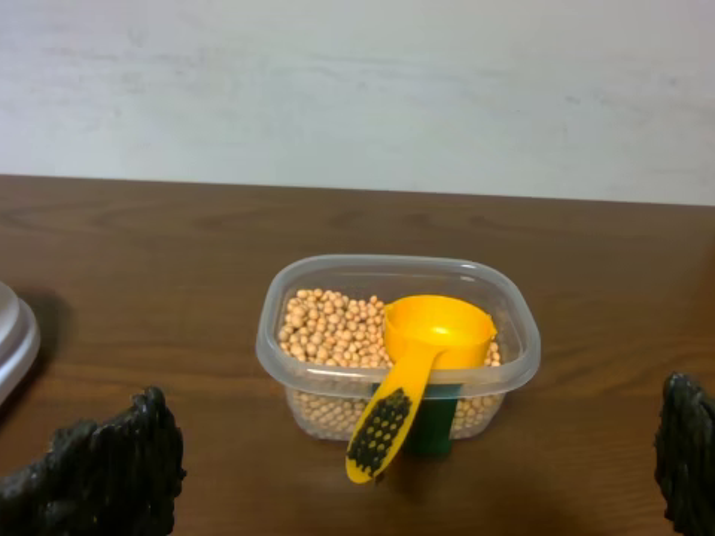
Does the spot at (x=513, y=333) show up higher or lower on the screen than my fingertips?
In the camera image, the spot at (x=513, y=333) appears higher than the fingertips.
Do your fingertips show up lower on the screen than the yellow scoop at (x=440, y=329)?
Yes.
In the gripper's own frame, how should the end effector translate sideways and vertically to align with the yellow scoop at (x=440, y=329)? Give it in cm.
Shift 1.9 cm to the right and 9.0 cm down.
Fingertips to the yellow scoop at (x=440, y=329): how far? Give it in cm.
It measures 20.7 cm.
